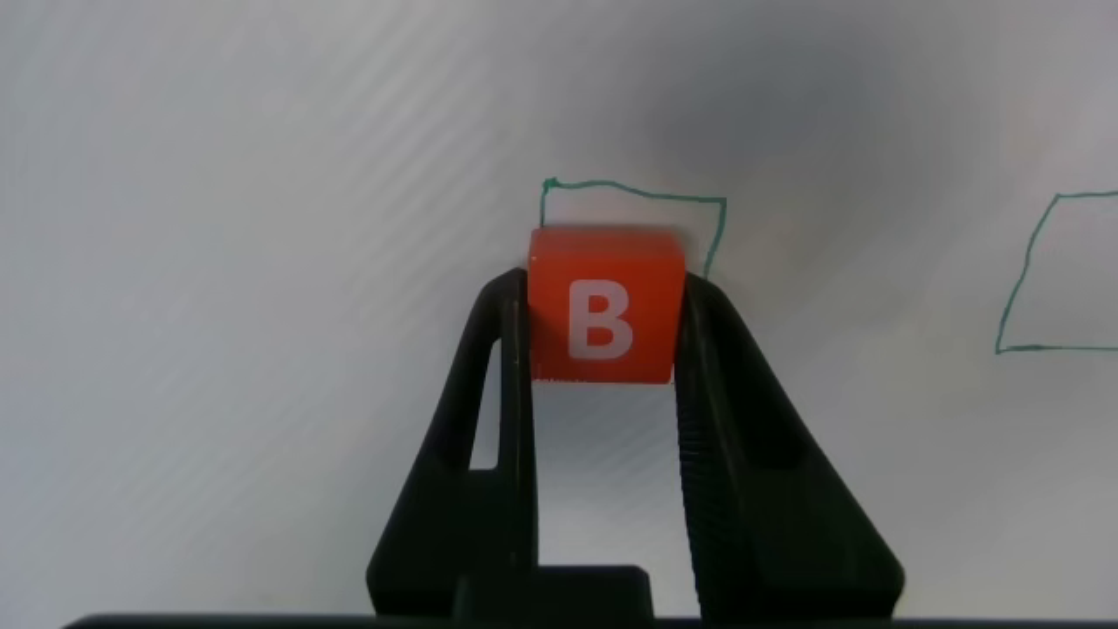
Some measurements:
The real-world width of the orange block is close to 0.030 meters.
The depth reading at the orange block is 0.109 meters.
